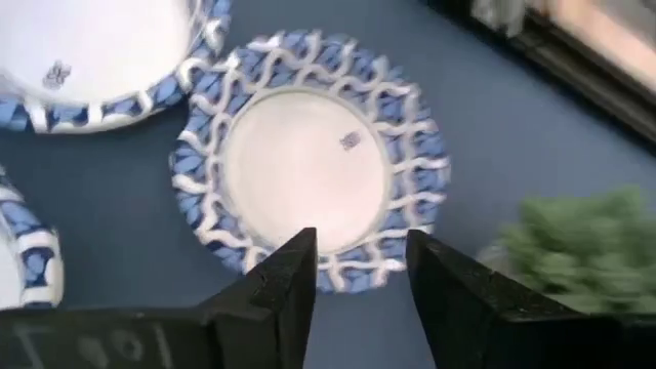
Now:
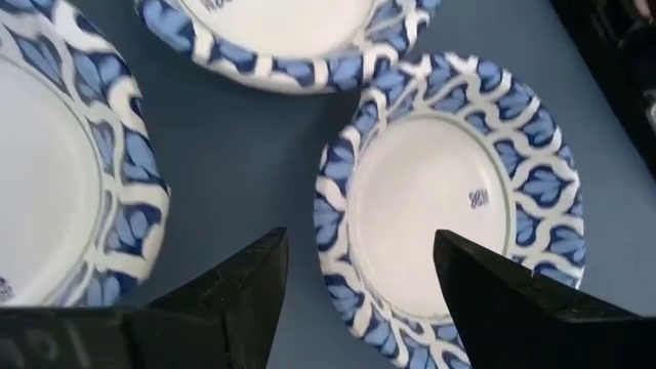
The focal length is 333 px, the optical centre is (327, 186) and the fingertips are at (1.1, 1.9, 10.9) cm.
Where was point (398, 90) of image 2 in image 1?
[215, 87]
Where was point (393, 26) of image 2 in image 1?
[196, 40]
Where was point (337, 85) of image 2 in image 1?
[164, 103]
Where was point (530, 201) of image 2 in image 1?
[387, 125]
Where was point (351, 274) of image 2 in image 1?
[228, 236]
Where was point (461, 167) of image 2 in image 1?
[322, 122]
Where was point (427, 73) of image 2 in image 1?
[236, 64]
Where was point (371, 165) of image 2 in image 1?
[237, 150]
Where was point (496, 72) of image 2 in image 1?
[300, 38]
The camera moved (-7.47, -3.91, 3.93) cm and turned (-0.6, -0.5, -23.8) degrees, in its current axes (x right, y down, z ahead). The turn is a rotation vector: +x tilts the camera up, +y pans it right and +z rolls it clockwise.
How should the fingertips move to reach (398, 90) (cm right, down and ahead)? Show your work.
Same point in image 1: (215, 87)
Lens distortion: small
Without the rotation = (215, 87) rotated by (0.6, 0.5, 23.8) degrees = (268, 47)
Disparity in x = 268 - 398 = -130 px
Pixels from centre = 268 - 327 = -59 px
Depth = (focal length * move right - pixels from centre * move ahead) / disparity = (333 * (-7.47) - (-59) * 3.93) / (-130) = (-2487.51 - (-231.87)) / (-130) = -2255.64 / (-130) = 17.4 cm
Right of the camera = (x - centre x) * depth / focal length = (398 - 327) * 17.4 / 333 = 3.7 cm
Down from the camera = (y - centre y) * depth / focal length = (90 - 186) * 17.4 / 333 = -5.0 cm
Offset = (right, down, depth) - fingertips = (3.7, -5.0, 17.4) - (1.1, 1.9, 10.9) = (2.6, -6.9, 6.5) cm
Is that point where the fingertips would close? no
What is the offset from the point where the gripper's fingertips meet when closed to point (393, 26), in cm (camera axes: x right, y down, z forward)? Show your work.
Same point in image 1: (196, 40)
Lens distortion: small
Without the rotation = (196, 40) rotated by (0.6, 0.5, 23.8) degrees = (269, -4)
Disparity in x = 269 - 393 = -124 px
Pixels from centre = 269 - 327 = -58 px
Depth = (focal length * move right - pixels from centre * move ahead) / disparity = (333 * (-7.47) - (-58) * 3.93) / (-124) = (-2487.51 - (-227.94)) / (-124) = -2259.57 / (-124) = 18.2 cm
Right of the camera = (x - centre x) * depth / focal length = (393 - 327) * 18.2 / 333 = 3.6 cm
Down from the camera = (y - centre y) * depth / focal length = (26 - 186) * 18.2 / 333 = -8.7 cm
Offset = (right, down, depth) - fingertips = (3.6, -8.7, 18.2) - (1.1, 1.9, 10.9) = (2.5, -10.6, 7.3) cm
Is that point where the fingertips would close? no
